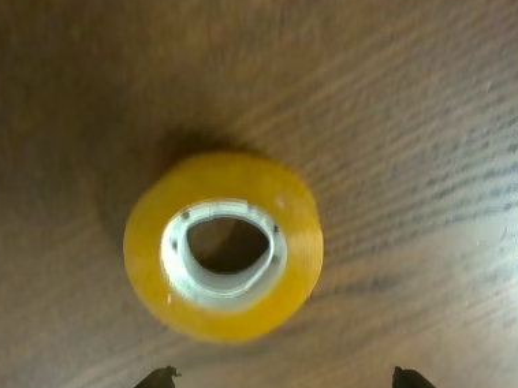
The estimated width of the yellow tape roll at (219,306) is 5 cm.
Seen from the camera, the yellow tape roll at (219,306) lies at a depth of 13 cm.
